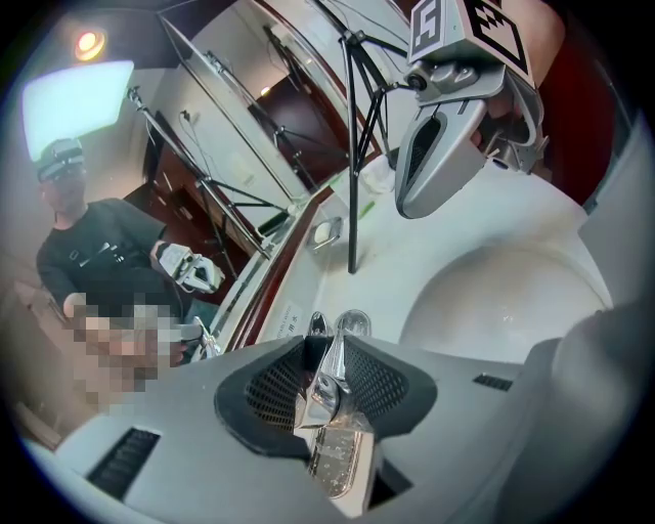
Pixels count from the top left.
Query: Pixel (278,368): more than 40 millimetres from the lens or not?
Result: Yes
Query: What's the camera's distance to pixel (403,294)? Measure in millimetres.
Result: 231 millimetres
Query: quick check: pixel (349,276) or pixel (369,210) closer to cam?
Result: Pixel (349,276)
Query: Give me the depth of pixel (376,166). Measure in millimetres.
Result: 505 millimetres
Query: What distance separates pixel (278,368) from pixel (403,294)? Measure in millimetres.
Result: 220 millimetres
